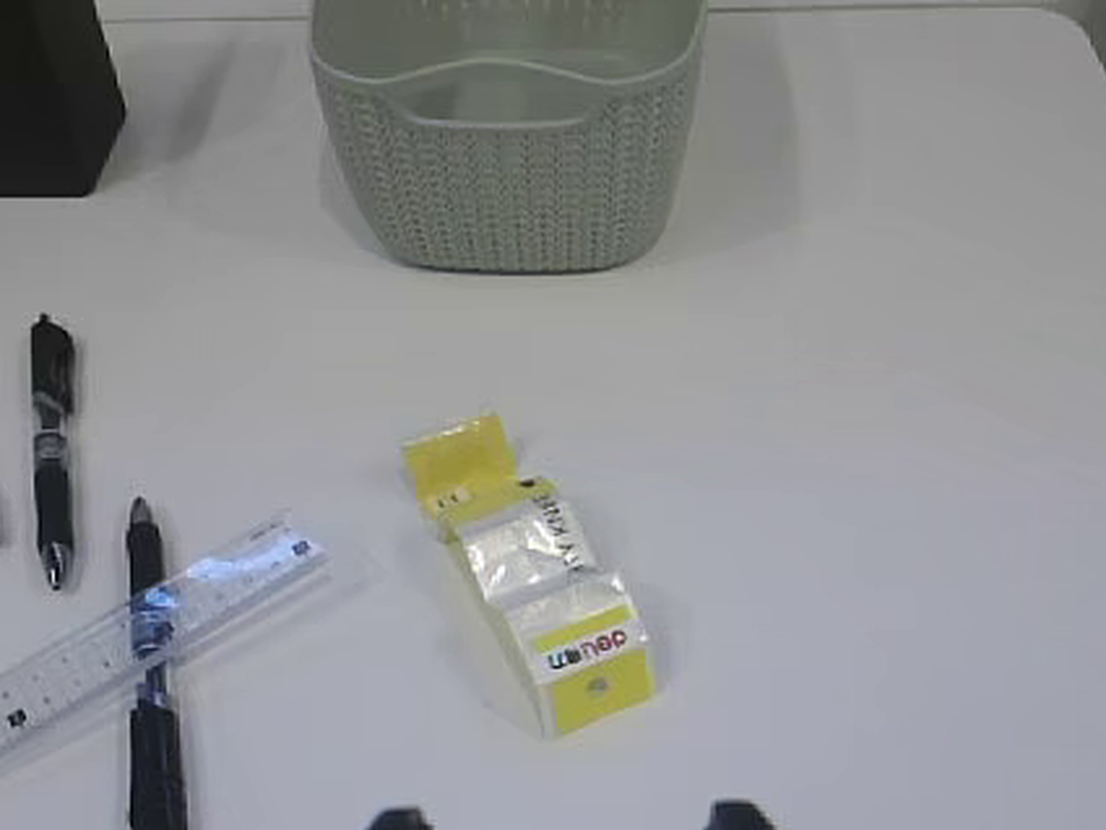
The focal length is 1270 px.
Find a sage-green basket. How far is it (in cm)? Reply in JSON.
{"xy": [506, 131], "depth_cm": 47.3}
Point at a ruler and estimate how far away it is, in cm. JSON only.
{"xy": [253, 571], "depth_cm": 41.8}
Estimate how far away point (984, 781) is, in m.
0.381
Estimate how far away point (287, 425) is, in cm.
48.5
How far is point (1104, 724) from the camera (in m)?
0.392
